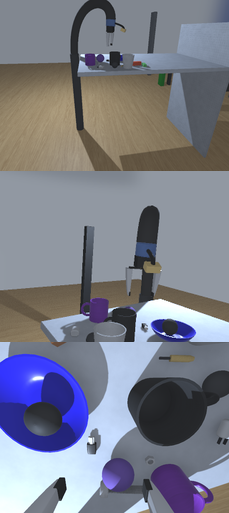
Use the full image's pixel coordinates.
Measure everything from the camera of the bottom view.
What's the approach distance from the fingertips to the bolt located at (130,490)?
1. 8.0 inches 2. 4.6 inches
2. 4.6 inches
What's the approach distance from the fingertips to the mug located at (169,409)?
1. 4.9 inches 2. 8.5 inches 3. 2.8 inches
1. 4.9 inches
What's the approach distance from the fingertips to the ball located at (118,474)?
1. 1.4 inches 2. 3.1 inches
2. 3.1 inches
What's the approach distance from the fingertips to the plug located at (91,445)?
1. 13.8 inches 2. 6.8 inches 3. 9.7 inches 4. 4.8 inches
4. 4.8 inches
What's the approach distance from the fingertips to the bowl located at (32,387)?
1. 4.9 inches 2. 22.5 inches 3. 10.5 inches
1. 4.9 inches
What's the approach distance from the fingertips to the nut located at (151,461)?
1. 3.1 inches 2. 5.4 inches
2. 5.4 inches
